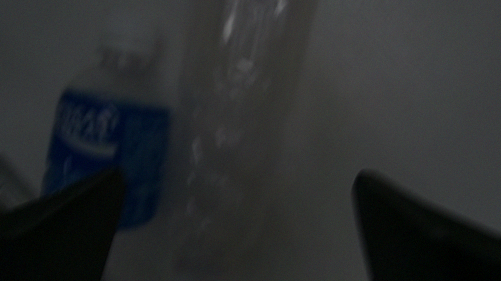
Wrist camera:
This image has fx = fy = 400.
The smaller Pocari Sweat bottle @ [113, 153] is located 0.09m from the end effector's fingertips.
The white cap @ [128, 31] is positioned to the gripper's left.
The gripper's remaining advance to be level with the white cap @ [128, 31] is 0.11m.
